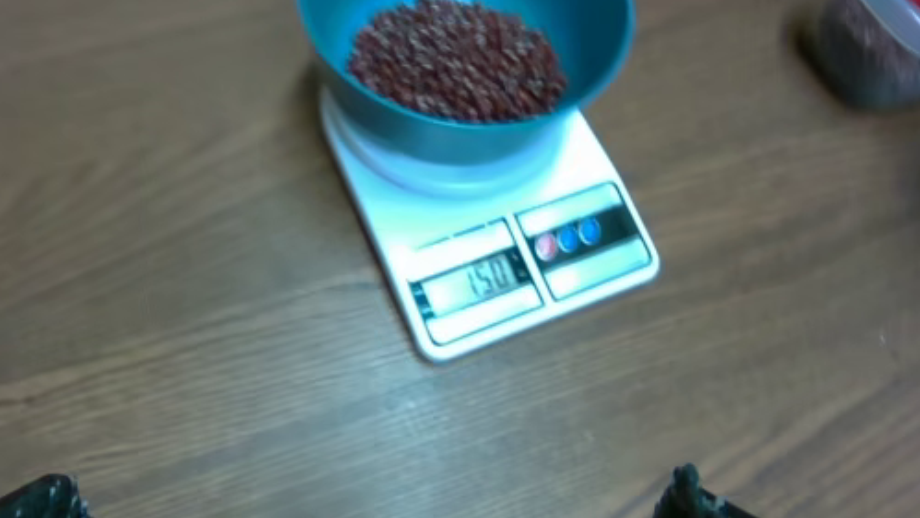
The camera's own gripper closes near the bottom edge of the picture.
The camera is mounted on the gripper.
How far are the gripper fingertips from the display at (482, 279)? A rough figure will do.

Something like 25 cm.

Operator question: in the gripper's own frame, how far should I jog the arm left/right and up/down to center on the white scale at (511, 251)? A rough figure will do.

You'd move 8 cm right and 5 cm down.

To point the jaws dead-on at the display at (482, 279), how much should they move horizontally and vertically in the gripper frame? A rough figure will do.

Go 6 cm right and 7 cm down.

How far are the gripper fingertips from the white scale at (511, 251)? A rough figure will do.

Something like 26 cm.

